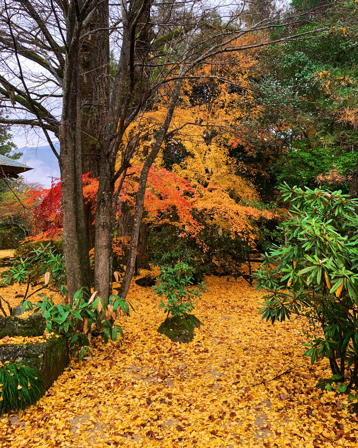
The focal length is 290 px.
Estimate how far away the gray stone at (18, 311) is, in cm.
497.3
